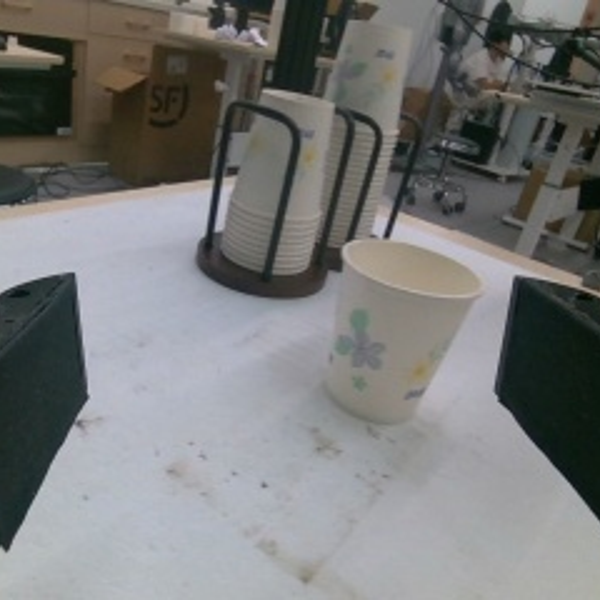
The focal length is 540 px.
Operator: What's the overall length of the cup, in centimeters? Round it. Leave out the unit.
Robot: 10
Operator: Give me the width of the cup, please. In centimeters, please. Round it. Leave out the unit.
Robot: 6
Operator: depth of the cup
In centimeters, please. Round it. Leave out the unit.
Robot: 26
